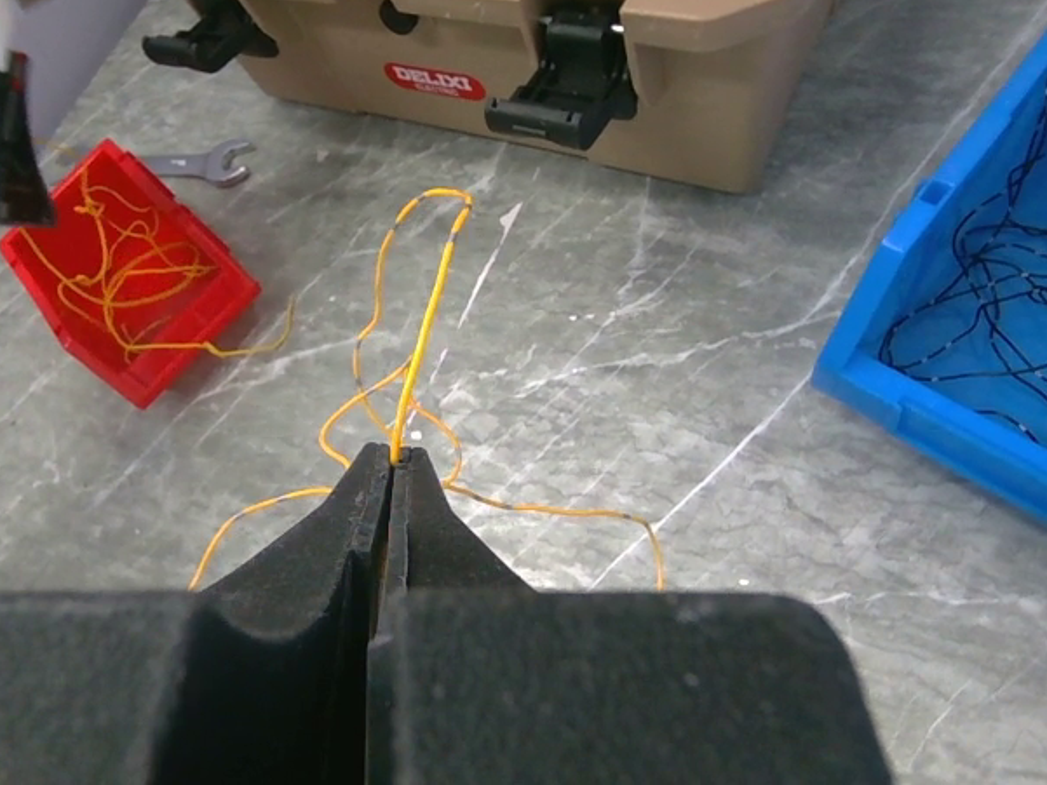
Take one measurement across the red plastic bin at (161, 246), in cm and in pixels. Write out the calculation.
Real size ≈ 12.4 cm
Edge pixels: (59, 338), (188, 209)
Size in pixels = √((188 − 59)² + (338 − 209)²) = 182 px
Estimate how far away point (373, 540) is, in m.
0.095
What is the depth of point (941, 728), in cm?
32.9
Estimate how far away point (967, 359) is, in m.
0.380
